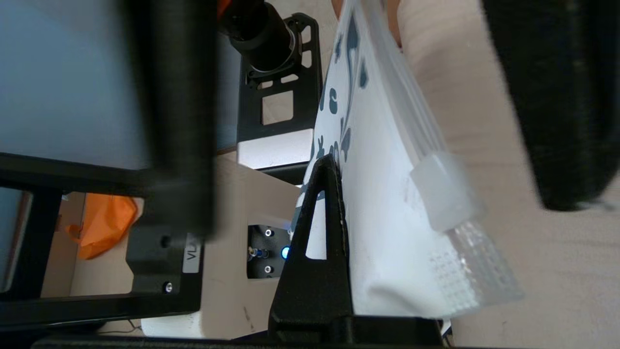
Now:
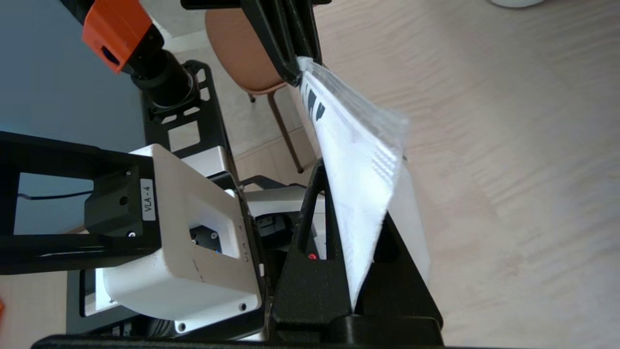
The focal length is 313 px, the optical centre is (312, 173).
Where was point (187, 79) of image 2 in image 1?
[289, 40]
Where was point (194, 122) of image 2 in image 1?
[291, 92]
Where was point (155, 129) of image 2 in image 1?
[249, 95]
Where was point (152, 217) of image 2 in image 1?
[194, 268]
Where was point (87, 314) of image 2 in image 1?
hidden
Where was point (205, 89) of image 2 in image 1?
[308, 52]
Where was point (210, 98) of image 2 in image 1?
[312, 64]
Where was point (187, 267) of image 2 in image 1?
[233, 322]
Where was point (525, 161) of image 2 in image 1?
out of view
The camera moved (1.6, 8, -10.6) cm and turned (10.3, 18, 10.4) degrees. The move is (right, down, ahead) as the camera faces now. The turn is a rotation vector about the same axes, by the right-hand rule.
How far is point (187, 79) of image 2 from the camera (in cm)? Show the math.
Match in image 1: (289, 40)
Lens distortion: small
Without the rotation = (289, 40) rotated by (-10.3, -18, -10.4) degrees = (169, 110)
Shift in y = 110 - 79 = 31 px
Pixels from centre = 110 - 173 = -63 px
Depth = (focal length * move down - pixels from centre * move ahead) / shift = (313 * 8 - (-63) * (-10.6)) / 31 = (2504 - 667.8) / 31 = 1836.2 / 31 = 59.2 cm
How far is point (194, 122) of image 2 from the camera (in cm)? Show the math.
Match in image 1: (291, 92)
Lens distortion: small
Without the rotation = (291, 92) rotated by (-10.3, -18, -10.4) degrees = (179, 161)
Shift in y = 161 - 122 = 39 px
Pixels from centre = 161 - 173 = -12 px
Depth = (focal length * move down - pixels from centre * move ahead) / shift = (313 * 8 - (-12) * (-10.6)) / 39 = (2504 - 127.2) / 39 = 2376.8 / 39 = 60.9 cm
